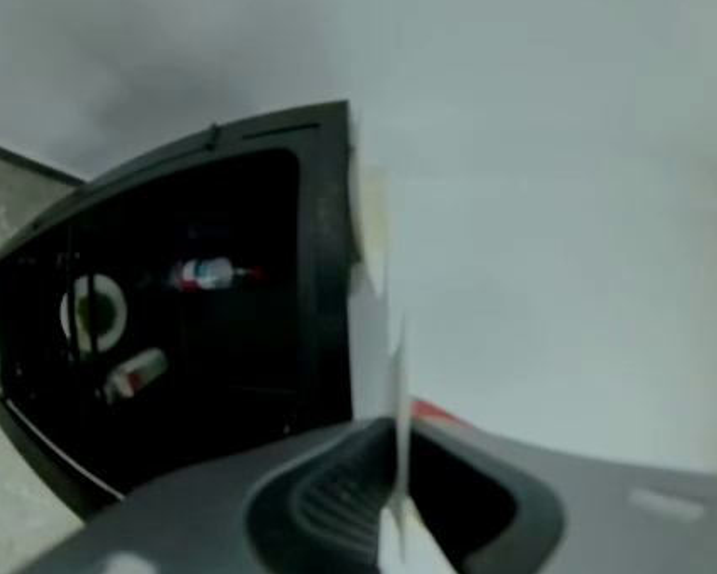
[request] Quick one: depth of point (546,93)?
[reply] Along the camera's viewing axis, point (546,93) is 0.366 meters out.
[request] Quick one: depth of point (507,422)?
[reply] Along the camera's viewing axis, point (507,422) is 0.497 meters out.
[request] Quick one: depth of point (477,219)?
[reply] Along the camera's viewing axis, point (477,219) is 0.529 meters out.
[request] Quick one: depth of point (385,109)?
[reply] Along the camera's viewing axis, point (385,109) is 0.490 meters out.
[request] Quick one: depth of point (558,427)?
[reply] Along the camera's viewing axis, point (558,427) is 0.469 meters out.
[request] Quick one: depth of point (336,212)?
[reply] Along the camera's viewing axis, point (336,212) is 0.158 meters out.
